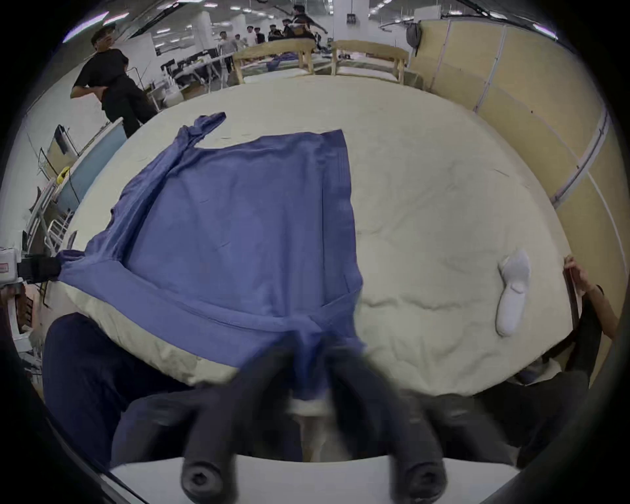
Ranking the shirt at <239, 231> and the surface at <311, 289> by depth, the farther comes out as the shirt at <239, 231>.
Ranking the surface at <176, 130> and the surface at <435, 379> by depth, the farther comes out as the surface at <176, 130>.
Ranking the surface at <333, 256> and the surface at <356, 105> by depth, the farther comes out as the surface at <356, 105>.
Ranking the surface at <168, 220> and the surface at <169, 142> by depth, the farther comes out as the surface at <169, 142>.
